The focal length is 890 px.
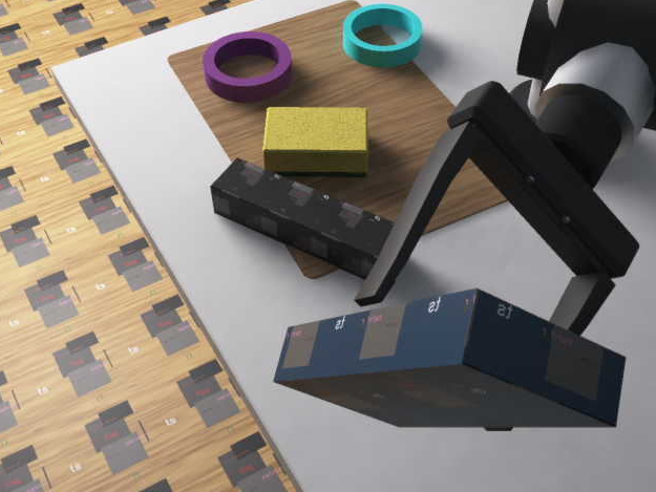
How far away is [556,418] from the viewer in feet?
1.38

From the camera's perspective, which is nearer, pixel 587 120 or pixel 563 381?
pixel 563 381

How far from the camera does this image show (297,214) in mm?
847

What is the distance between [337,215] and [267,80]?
235 millimetres

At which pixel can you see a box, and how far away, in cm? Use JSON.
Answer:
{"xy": [455, 366], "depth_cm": 37.9}

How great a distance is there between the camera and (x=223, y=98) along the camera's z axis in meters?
1.02

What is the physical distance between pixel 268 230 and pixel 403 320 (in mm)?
462

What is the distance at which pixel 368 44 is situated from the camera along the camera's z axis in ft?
3.42

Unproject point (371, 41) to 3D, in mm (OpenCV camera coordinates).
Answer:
(53, -250, 1086)

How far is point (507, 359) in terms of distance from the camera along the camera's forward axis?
15.09 inches

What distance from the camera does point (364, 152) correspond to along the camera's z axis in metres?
0.91

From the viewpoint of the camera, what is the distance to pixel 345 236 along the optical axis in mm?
828

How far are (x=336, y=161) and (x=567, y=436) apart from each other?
1.174ft

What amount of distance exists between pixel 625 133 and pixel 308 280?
1.224ft

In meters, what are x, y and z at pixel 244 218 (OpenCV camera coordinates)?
(-0.083, -0.027, 0.882)

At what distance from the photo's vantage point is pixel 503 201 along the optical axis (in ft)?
2.98
